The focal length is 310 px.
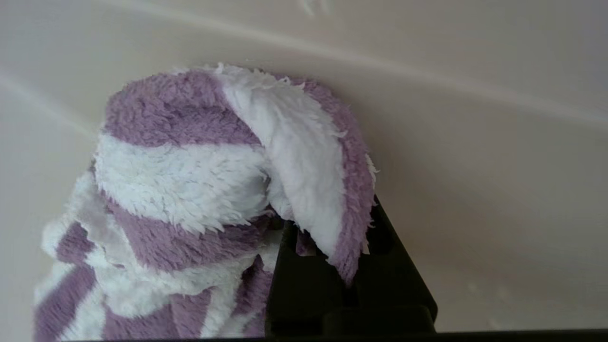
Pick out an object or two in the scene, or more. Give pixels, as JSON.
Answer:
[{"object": "cream sink basin", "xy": [475, 142]}]

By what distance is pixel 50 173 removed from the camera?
0.702 ft

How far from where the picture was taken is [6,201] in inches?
8.45

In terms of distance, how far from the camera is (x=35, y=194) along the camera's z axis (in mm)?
214

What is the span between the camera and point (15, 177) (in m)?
0.216
